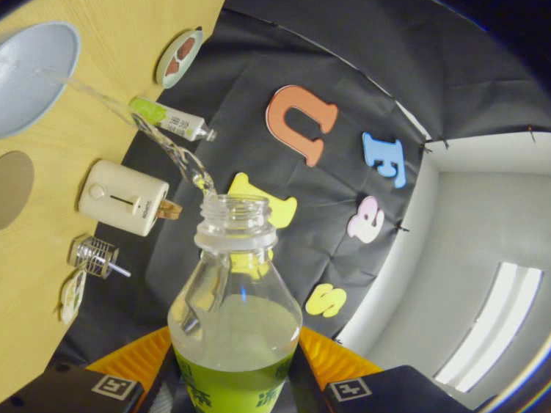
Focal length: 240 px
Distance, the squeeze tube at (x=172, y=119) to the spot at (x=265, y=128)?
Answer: About 0.410m
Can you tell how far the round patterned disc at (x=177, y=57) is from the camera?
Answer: About 0.482m
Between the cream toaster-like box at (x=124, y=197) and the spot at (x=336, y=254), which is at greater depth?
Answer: The spot at (x=336, y=254)
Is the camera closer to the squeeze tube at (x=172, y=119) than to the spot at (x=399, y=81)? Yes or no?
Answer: Yes
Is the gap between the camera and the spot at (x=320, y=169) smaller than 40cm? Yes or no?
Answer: No
